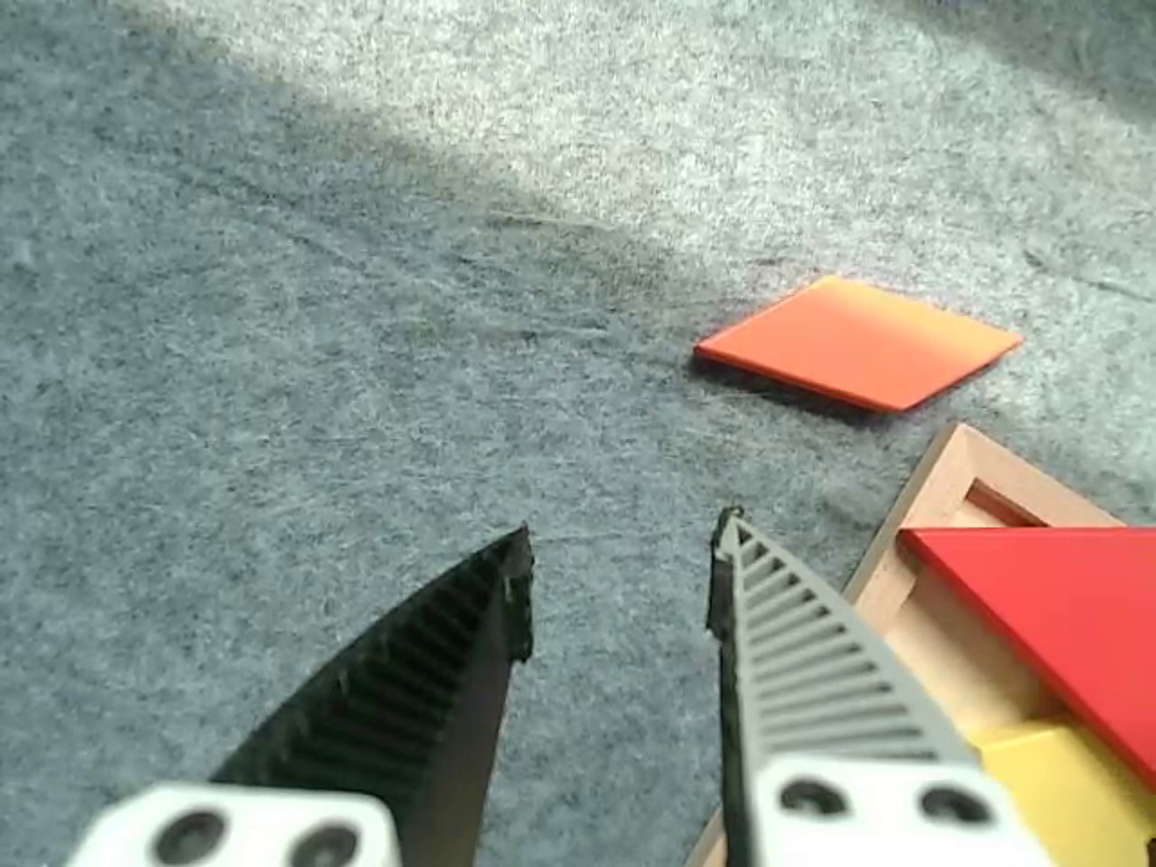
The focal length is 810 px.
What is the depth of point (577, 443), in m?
0.18
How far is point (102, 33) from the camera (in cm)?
18.2
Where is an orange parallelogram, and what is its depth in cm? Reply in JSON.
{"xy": [858, 342], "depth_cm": 18.2}
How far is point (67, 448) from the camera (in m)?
0.18
